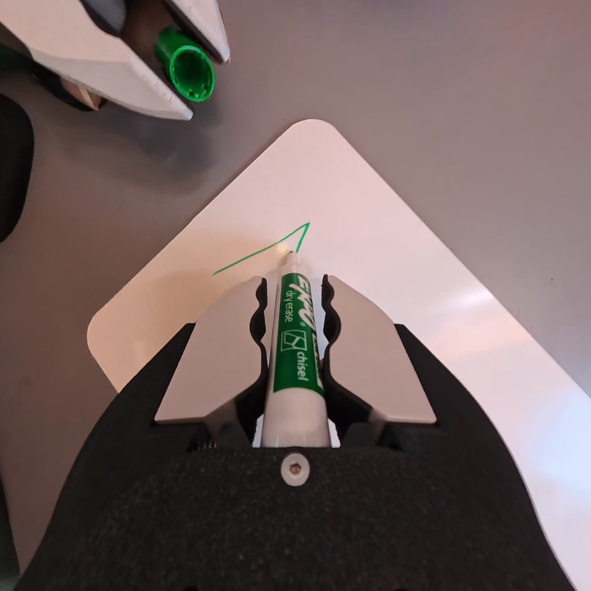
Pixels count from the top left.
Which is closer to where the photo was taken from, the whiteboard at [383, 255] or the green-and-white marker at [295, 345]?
the green-and-white marker

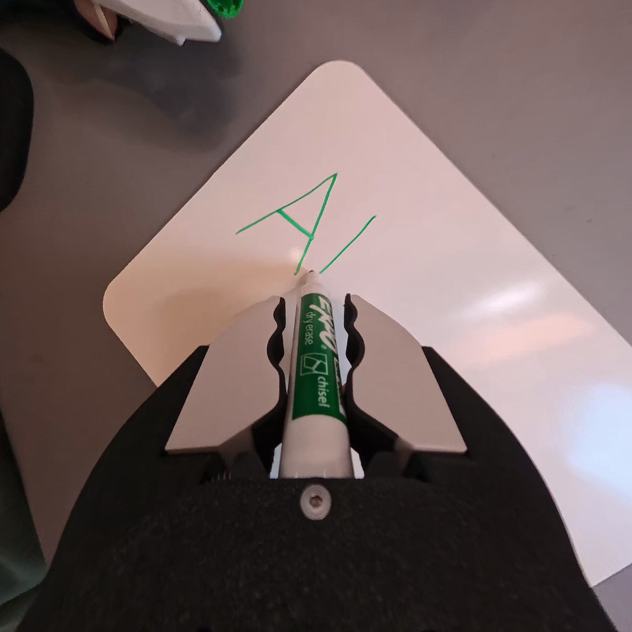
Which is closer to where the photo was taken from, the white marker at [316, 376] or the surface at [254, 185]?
the white marker at [316, 376]

